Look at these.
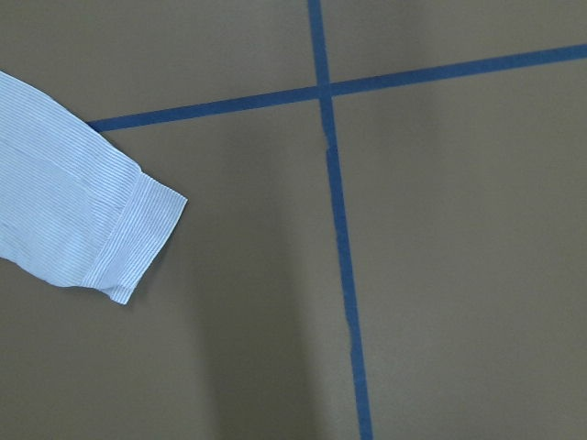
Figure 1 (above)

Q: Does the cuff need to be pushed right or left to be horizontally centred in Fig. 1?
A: Right
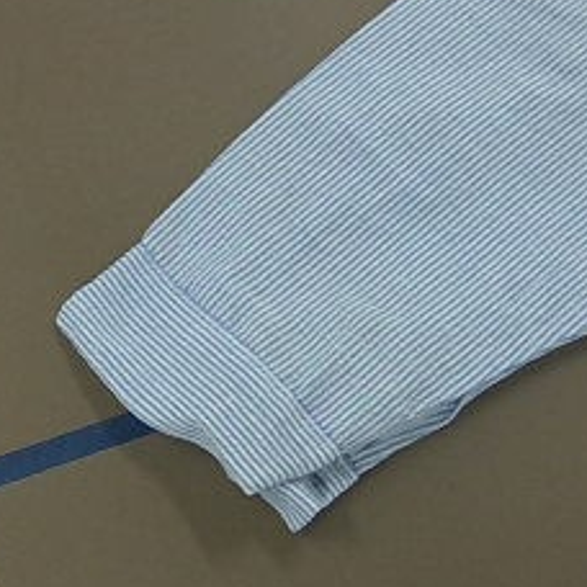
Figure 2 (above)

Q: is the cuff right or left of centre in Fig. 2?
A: Left
